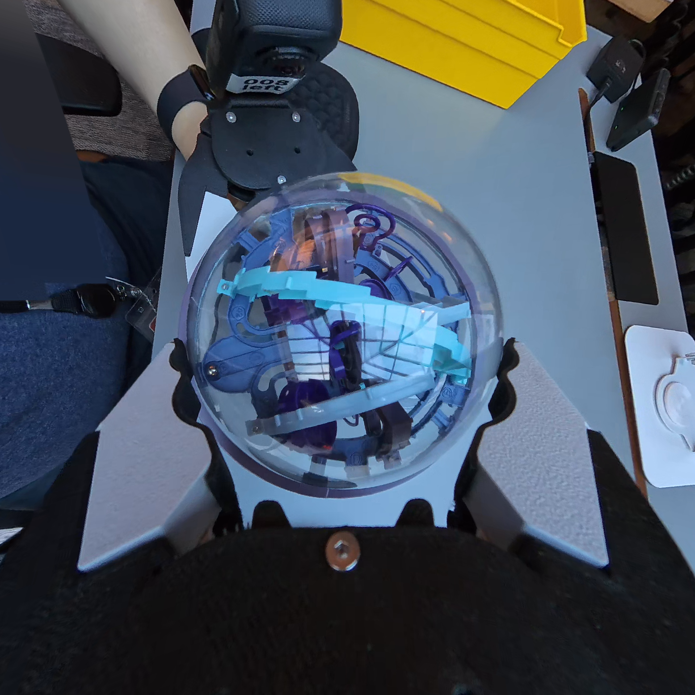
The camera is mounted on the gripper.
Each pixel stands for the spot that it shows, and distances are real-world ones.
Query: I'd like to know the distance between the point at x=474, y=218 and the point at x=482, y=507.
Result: roughly 397mm
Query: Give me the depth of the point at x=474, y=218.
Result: roughly 380mm
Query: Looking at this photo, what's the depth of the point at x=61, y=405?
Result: roughly 243mm
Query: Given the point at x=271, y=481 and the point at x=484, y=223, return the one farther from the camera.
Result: the point at x=484, y=223
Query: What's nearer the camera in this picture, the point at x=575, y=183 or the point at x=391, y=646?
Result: the point at x=391, y=646
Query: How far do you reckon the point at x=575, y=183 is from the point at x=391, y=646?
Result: roughly 612mm
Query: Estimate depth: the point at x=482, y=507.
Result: roughly 67mm
